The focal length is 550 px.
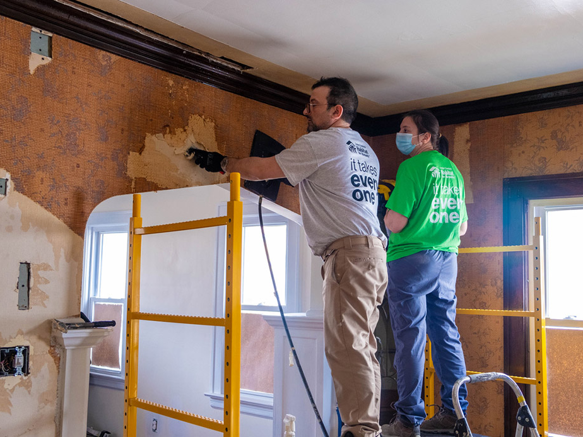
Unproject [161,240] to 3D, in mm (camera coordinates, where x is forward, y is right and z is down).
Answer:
(5059, -1188, 201)

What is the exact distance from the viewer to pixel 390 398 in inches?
149

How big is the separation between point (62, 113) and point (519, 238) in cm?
275

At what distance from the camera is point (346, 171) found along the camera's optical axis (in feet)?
7.57

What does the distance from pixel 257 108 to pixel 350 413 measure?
5.88 feet

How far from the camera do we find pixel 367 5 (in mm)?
2333

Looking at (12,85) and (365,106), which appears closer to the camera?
(12,85)

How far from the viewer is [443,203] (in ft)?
9.00

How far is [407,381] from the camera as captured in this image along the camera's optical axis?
2.63m

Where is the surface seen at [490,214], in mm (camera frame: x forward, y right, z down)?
(3651, 1318, -29)

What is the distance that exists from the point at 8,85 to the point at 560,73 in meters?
2.83

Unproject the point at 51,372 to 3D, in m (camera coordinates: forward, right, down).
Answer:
(2.23, -0.96, 0.62)

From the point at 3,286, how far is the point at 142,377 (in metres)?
3.26

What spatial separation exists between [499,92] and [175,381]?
351 centimetres

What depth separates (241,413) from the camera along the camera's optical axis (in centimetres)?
447

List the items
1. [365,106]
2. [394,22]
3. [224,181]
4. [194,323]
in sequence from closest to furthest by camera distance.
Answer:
[194,323]
[394,22]
[224,181]
[365,106]

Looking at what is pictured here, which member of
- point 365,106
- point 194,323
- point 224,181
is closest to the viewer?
point 194,323

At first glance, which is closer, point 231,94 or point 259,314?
point 231,94

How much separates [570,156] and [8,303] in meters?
3.11

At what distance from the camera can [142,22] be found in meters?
2.54

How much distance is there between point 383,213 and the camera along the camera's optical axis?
369 cm

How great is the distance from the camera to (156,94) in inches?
105

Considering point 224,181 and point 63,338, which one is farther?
point 224,181
